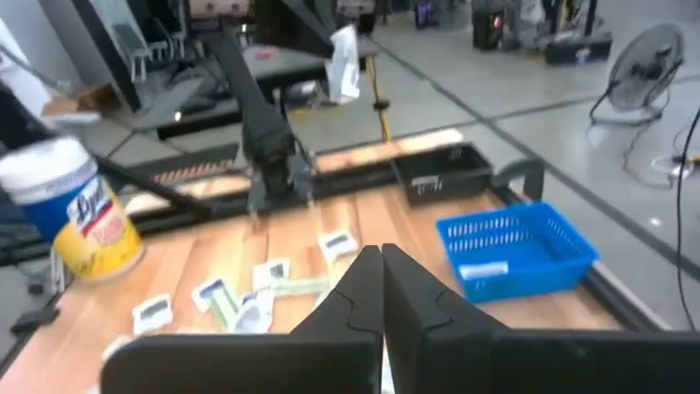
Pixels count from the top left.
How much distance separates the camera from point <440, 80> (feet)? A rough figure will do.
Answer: Its depth is about 13 ft.
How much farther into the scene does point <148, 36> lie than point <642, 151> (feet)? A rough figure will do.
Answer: 9 ft farther.
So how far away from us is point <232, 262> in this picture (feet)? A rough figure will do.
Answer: 2 ft, roughly.
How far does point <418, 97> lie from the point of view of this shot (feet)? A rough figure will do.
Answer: The depth is 12 ft.
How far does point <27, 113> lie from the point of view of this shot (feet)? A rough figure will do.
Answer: The depth is 2 ft.
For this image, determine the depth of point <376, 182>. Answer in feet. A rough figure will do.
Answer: 2 ft or so.
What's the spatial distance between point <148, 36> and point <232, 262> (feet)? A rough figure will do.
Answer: About 18 ft apart.
